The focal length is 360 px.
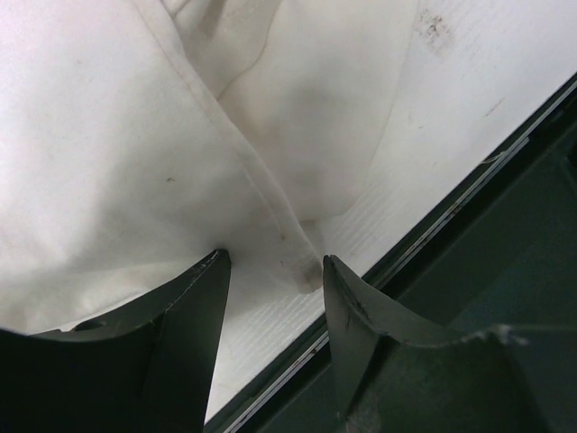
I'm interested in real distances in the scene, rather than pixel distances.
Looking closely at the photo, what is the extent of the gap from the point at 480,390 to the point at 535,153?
6.42 inches

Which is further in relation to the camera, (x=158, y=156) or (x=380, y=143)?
(x=380, y=143)

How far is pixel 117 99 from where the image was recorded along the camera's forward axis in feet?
0.36

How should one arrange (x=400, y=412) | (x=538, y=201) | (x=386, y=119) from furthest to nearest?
(x=538, y=201)
(x=386, y=119)
(x=400, y=412)

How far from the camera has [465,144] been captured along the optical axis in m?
0.15

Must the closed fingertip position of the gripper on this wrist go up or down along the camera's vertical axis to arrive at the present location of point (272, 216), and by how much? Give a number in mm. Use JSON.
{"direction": "up", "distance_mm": 19}

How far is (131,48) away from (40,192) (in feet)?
0.18

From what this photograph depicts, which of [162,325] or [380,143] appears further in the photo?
[380,143]

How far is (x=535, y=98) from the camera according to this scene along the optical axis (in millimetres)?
148

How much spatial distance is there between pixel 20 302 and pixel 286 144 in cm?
11.3

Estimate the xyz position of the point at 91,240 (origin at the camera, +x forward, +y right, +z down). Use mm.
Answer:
(122, -67, 7)

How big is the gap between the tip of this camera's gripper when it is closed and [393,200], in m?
0.06

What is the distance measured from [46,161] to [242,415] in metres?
0.15

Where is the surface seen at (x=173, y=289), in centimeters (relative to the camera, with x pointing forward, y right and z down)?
(10.0, -3.2, 1.9)

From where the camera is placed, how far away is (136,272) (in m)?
0.14

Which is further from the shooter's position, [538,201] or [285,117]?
[538,201]

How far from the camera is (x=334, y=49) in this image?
0.12 metres

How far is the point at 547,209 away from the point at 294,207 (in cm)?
12.7

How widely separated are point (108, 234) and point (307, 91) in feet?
0.28

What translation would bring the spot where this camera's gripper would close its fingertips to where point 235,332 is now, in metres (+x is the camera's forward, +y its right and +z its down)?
(0.018, -0.019, 0.036)

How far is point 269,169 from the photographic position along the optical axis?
134 mm

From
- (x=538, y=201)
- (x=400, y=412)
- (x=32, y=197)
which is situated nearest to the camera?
(x=400, y=412)

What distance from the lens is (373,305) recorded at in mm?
90

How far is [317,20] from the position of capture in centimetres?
11.8

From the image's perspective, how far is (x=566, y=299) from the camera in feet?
0.63

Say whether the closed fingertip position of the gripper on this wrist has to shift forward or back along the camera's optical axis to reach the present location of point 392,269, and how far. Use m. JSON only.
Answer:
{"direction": "forward", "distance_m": 0.021}

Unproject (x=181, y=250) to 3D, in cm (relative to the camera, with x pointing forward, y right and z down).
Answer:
(13.6, -4.0, 1.1)
